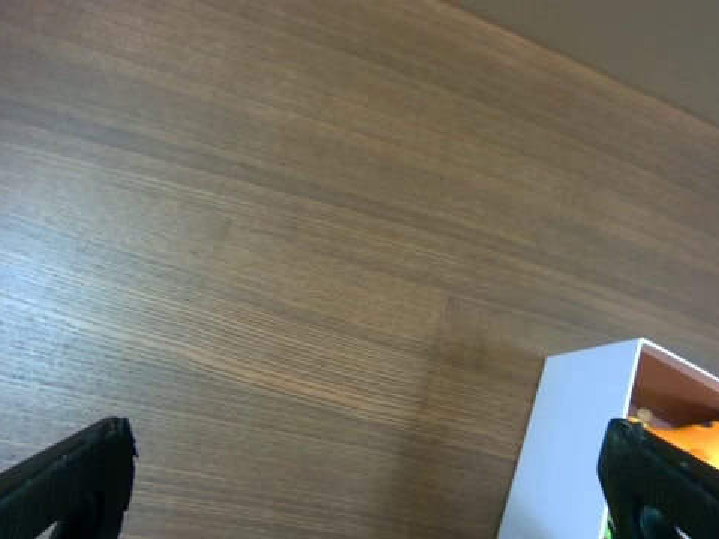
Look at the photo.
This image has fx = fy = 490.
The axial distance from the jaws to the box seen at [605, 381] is 6.4 in.
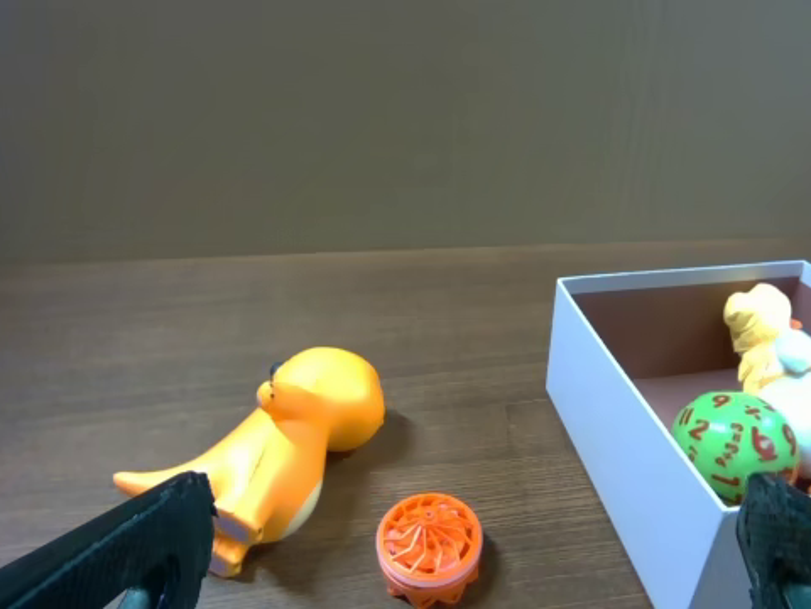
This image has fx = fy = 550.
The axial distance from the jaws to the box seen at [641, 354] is 10.9 in.
